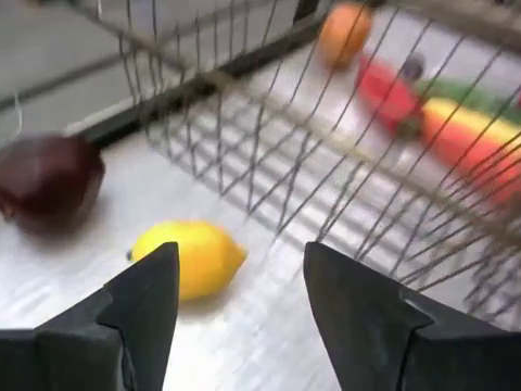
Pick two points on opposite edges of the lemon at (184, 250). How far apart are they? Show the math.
Actual span ≈ 6.0 cm
Endpoints: (154, 225), (226, 285)
Span in pixels = √((226 - 154)² + (285 - 225)²) = 94 px
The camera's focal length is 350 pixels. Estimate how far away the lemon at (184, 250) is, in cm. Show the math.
Distance = focal length · actual span / span in pixels = 350 · 6.0 / 94 = 22.3 cm
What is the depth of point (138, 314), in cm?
6.5
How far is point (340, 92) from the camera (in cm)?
42.7
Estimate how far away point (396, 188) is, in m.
0.328
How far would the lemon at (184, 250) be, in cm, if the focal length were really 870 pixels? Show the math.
Distance = focal length · actual span / span in pixels = 870 · 6.0 / 94 = 55.5 cm
